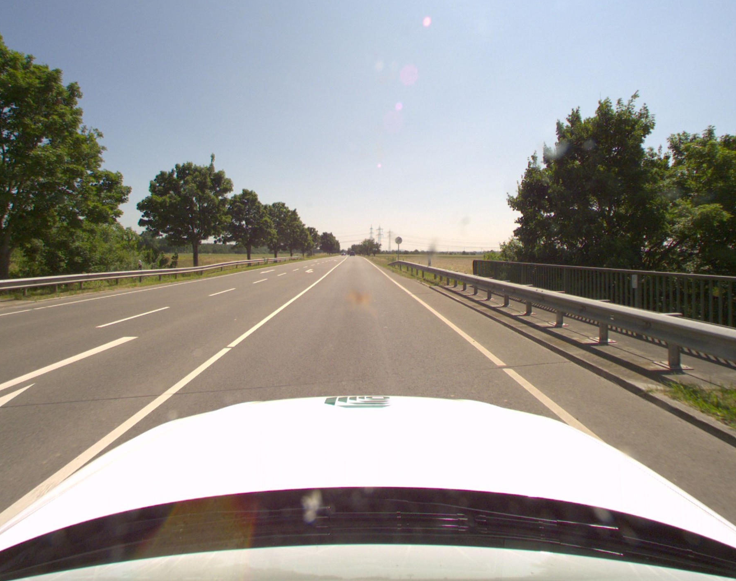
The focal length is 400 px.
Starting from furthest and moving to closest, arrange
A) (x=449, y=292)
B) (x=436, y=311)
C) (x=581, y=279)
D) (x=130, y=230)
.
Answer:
1. (x=130, y=230)
2. (x=449, y=292)
3. (x=436, y=311)
4. (x=581, y=279)

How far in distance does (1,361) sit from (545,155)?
872 inches

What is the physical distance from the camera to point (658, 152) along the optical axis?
17572 millimetres

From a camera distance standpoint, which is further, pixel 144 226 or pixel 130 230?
pixel 130 230

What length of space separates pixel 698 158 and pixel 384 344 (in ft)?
51.9

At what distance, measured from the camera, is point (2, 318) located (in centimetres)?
950

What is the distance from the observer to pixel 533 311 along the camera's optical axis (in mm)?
8915

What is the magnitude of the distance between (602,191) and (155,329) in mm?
17221

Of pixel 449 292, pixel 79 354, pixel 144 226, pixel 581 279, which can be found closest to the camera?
pixel 79 354

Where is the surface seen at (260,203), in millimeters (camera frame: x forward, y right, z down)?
(46490, -12985, -10279)

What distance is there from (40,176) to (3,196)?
14.6 ft

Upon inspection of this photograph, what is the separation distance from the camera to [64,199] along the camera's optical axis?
610 inches

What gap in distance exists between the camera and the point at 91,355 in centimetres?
592

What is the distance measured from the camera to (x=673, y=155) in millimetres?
20622

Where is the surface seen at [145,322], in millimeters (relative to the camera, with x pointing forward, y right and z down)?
(8417, -4735, 670)

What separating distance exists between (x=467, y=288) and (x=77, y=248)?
17.6 metres

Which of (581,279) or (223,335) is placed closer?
(223,335)

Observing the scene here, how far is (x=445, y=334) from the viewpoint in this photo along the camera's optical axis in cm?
713

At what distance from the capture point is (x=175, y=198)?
28.9 meters

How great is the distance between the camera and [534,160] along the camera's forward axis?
1962 centimetres

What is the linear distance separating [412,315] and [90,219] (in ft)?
46.3

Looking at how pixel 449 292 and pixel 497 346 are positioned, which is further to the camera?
pixel 449 292

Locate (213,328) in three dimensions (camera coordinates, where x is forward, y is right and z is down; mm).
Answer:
(7870, -3052, 728)
